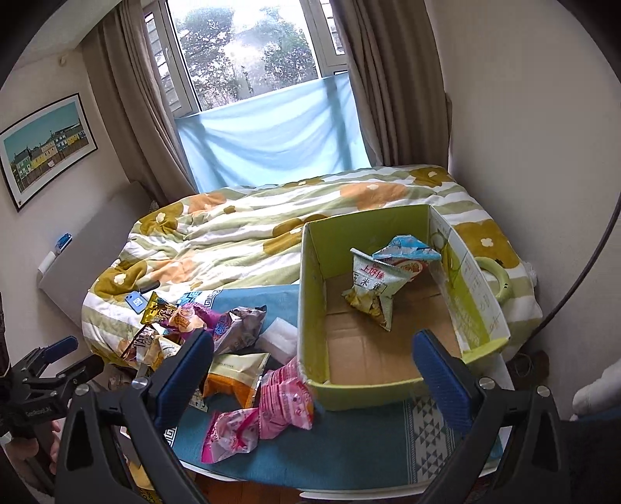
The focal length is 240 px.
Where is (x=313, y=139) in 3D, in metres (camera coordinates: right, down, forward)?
(0.013, -0.816, 1.414)

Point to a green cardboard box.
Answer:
[310, 310]

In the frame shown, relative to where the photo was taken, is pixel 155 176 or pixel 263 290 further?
pixel 155 176

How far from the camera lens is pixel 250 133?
54.51 inches

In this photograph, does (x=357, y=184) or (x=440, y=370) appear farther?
(x=357, y=184)

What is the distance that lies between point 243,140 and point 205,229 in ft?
2.35

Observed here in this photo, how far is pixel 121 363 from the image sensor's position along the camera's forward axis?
751mm

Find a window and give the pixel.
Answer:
(248, 50)

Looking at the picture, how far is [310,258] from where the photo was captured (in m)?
0.39

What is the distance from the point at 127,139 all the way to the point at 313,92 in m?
1.29

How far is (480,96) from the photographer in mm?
666

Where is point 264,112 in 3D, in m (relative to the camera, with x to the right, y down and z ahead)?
(-0.305, -0.981, 1.292)

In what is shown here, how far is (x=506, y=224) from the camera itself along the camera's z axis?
78.4cm

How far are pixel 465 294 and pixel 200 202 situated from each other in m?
1.41

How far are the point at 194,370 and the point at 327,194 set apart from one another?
1.07m

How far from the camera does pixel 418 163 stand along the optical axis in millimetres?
1353

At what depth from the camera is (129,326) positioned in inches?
30.37

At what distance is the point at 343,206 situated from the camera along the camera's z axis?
39.54 inches

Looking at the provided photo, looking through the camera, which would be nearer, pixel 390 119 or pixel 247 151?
pixel 390 119
